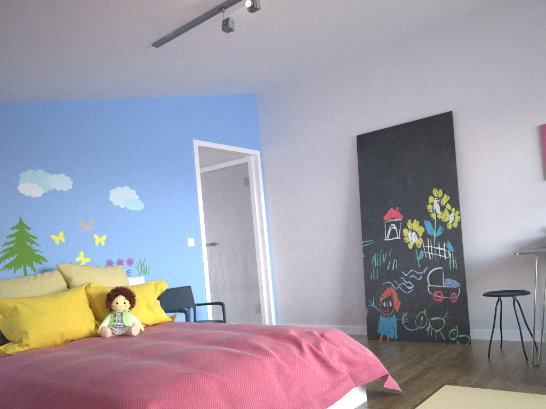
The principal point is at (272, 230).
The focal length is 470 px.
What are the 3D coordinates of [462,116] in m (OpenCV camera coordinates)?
(1.66, -1.00, 4.15)

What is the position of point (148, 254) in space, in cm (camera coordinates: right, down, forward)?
(-111, 22, 423)

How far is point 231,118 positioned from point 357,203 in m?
1.71

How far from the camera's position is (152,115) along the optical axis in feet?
14.5

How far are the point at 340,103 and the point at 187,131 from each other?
5.25ft

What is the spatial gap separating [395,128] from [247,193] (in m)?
1.91

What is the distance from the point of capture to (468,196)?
412 cm

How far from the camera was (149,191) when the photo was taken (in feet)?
14.1

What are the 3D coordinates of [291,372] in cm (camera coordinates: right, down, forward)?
(9, 66, 220)

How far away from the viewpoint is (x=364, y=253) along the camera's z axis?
15.1 ft

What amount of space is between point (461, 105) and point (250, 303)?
3103 mm

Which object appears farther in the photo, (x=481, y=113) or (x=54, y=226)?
(x=481, y=113)

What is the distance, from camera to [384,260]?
4.47 m

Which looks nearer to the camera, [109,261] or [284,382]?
[284,382]

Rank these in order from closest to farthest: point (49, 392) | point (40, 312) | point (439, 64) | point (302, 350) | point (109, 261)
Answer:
point (49, 392) < point (302, 350) < point (40, 312) < point (109, 261) < point (439, 64)

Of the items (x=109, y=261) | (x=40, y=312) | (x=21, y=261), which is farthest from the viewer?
(x=109, y=261)

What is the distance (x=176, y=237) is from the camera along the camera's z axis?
14.7ft

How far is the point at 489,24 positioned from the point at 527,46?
1.26 ft

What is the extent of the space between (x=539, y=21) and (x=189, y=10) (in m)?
2.90

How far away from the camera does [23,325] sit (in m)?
2.73

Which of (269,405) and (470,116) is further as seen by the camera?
(470,116)

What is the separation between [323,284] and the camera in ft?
16.7

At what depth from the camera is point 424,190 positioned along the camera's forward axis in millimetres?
4267
